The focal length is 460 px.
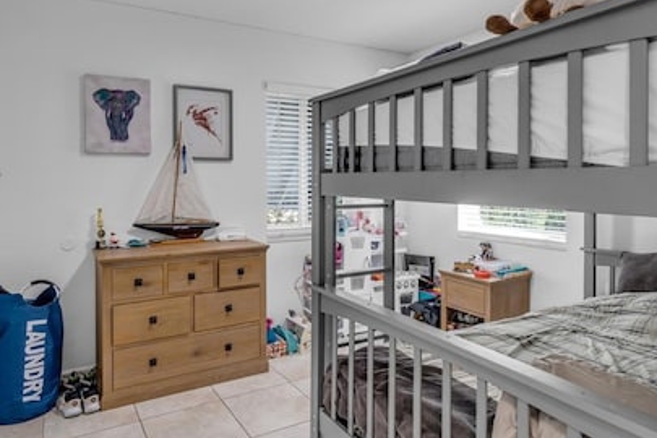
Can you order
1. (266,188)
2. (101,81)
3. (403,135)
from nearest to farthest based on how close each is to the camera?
(403,135) → (101,81) → (266,188)

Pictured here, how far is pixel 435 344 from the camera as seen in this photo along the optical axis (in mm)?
1369

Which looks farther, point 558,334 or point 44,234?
point 44,234

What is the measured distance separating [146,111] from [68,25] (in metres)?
0.74

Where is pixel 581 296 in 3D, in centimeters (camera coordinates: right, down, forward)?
(171, 50, 323)

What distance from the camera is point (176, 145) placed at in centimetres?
327

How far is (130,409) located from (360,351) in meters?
1.55

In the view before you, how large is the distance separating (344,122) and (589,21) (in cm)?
110

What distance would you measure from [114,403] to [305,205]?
206 centimetres

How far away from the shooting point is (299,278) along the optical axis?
13.1 ft

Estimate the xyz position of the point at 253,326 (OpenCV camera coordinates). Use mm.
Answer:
(-525, 733, 3239)

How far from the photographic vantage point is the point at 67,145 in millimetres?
2971

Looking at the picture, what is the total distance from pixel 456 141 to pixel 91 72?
8.99 ft

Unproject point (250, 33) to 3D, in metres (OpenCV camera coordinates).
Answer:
(-0.64, -1.52, 3.57)

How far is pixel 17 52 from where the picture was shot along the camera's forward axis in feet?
9.04

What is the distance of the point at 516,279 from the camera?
3.48 meters

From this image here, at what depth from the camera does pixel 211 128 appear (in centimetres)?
345

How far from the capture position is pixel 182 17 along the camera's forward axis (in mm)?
3255

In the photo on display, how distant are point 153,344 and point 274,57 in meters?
2.37

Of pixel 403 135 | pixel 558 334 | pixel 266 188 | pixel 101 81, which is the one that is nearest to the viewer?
pixel 403 135

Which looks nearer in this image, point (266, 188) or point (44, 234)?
point (44, 234)

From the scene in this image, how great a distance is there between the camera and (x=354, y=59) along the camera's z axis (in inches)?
163

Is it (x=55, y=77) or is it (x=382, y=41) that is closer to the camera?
(x=55, y=77)
